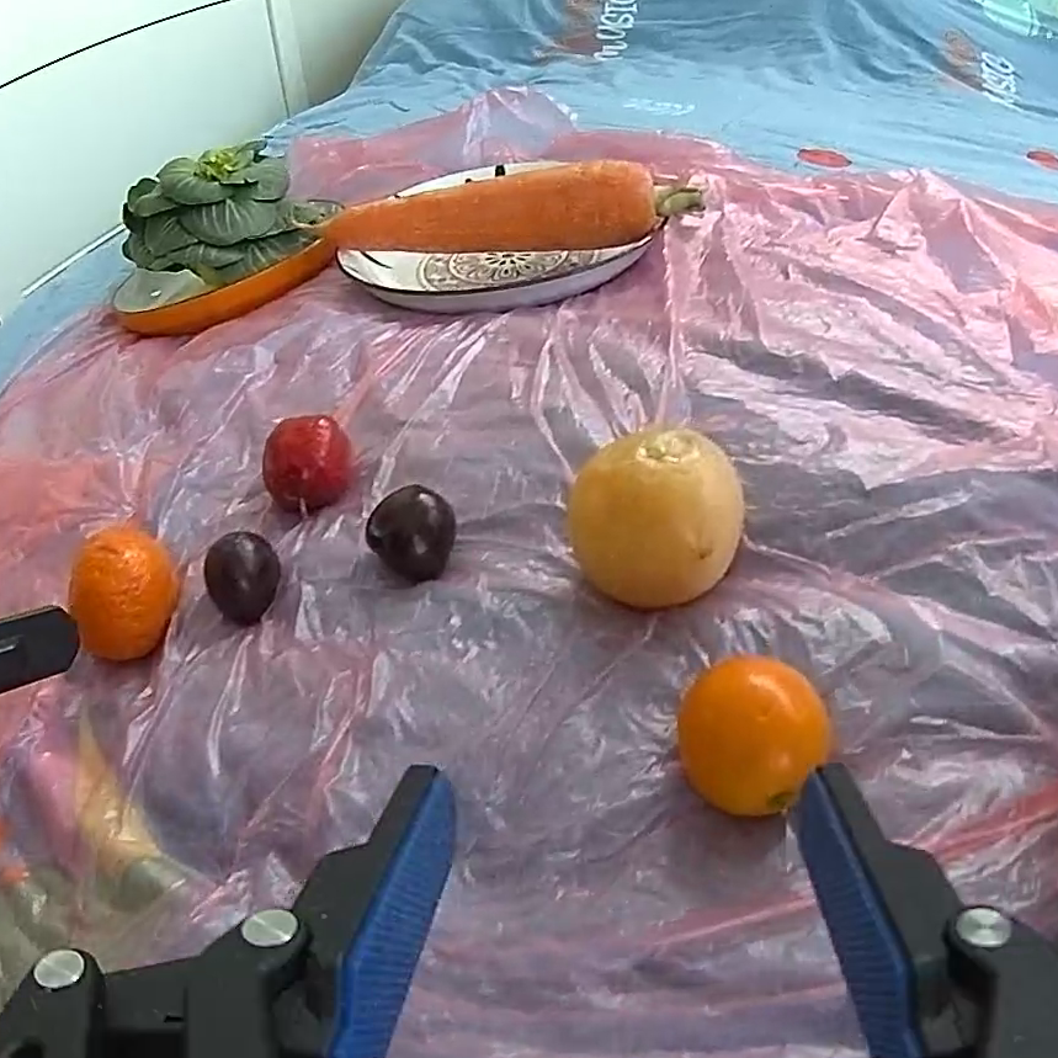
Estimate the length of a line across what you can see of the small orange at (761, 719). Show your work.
Actual size: about 3.7 cm
Opposite edges: (698, 796), (800, 672)
Size in pixels = sqrt((800 - 698)^2 + (796 - 672)^2) = 161 px
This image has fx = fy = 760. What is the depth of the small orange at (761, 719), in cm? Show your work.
Depth = focal length * actual size / size in pixels = 760 * 3.7 / 161 = 17.5 cm
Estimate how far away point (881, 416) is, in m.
0.253
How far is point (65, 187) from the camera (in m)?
0.742
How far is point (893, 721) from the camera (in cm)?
18.4
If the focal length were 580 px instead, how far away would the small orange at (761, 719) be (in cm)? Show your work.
Depth = focal length * actual size / size in pixels = 580 * 3.7 / 161 = 13.3 cm
